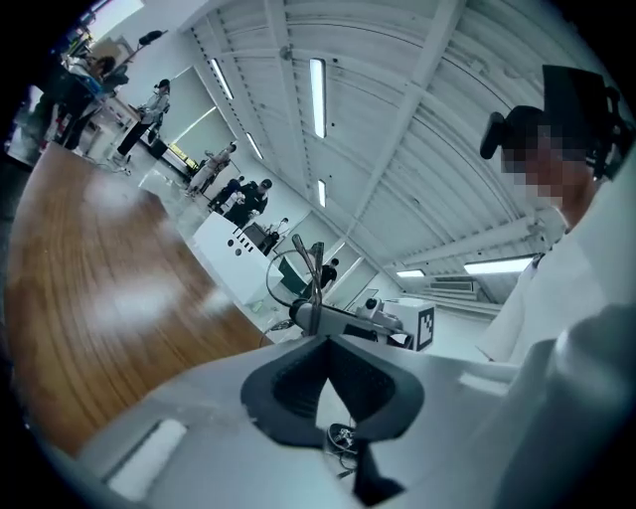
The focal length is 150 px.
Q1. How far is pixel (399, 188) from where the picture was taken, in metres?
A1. 2.172 metres.

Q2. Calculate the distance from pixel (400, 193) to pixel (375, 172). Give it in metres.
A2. About 0.577 metres, straight-line.

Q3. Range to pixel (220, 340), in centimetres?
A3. About 32.1 centimetres from the camera.

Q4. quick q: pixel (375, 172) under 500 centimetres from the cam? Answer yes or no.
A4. Yes

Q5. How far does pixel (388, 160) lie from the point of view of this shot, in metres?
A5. Its depth is about 1.781 metres.

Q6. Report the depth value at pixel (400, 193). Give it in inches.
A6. I'd estimate 88.0 inches.

